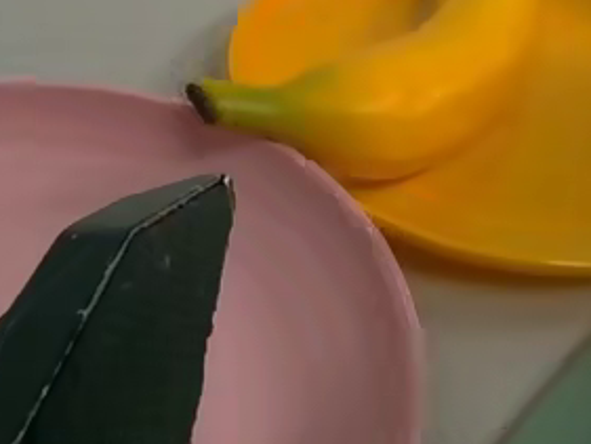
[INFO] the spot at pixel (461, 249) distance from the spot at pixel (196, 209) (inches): 5.1
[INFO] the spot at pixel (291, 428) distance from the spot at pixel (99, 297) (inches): 4.7
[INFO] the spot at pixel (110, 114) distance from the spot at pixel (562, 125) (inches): 5.8
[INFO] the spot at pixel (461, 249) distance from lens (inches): 8.3
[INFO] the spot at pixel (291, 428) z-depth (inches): 7.3
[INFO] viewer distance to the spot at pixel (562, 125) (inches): 11.0
